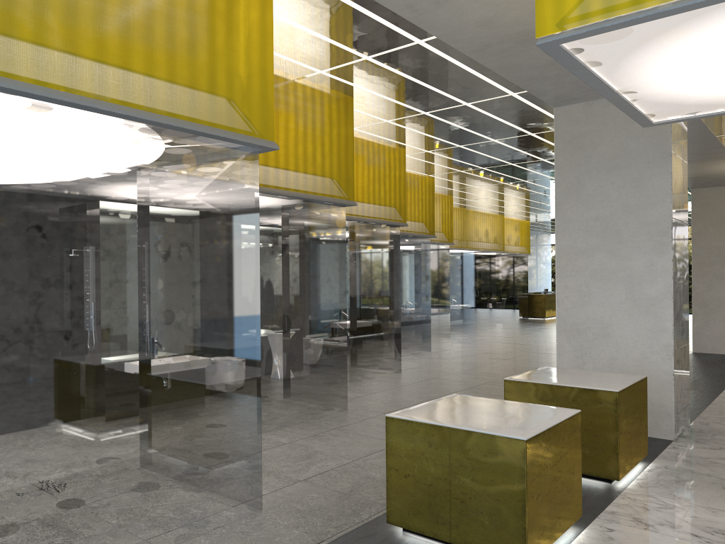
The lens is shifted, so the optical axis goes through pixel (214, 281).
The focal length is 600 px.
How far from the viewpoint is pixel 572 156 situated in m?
10.1

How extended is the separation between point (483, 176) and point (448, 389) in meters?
9.74

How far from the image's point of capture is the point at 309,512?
21.0 ft

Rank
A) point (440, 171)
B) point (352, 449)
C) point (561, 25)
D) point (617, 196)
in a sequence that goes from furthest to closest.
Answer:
point (440, 171), point (617, 196), point (352, 449), point (561, 25)

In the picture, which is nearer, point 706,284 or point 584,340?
point 584,340

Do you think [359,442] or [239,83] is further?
[359,442]

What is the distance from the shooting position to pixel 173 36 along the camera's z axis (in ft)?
18.0

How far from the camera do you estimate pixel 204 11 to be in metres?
5.76

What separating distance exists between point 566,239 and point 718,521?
5.20 m

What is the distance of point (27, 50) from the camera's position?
14.7ft

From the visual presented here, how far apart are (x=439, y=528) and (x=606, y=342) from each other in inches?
243

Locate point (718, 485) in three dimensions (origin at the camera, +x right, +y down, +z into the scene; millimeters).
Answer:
(5937, 2417, 7149)

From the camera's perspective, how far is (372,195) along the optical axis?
48.4 ft

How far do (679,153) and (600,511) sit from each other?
6382 mm

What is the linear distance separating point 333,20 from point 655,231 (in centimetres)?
598

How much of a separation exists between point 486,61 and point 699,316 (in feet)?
57.0

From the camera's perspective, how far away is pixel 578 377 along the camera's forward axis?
7.99 metres

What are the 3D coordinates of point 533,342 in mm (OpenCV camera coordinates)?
(12192, 2351, 23198)

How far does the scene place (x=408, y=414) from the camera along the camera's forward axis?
19.2ft

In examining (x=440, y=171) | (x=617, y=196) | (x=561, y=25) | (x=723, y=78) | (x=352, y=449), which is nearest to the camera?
(x=561, y=25)

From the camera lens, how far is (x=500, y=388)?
13.5 m

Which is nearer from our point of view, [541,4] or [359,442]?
[541,4]

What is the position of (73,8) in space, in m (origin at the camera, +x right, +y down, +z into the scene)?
(-1.11, -2.15, 4.76)
